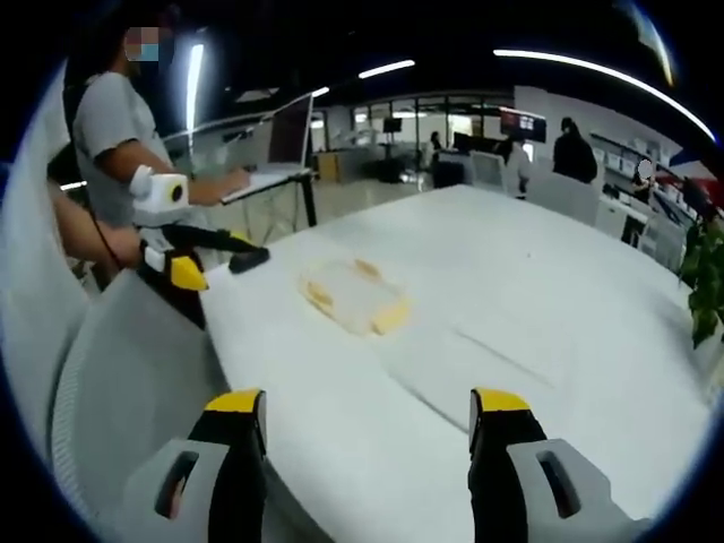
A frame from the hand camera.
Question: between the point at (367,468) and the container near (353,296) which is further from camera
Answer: container near (353,296)

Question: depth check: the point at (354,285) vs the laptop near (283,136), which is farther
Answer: laptop near (283,136)

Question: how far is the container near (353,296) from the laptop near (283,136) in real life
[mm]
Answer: 661

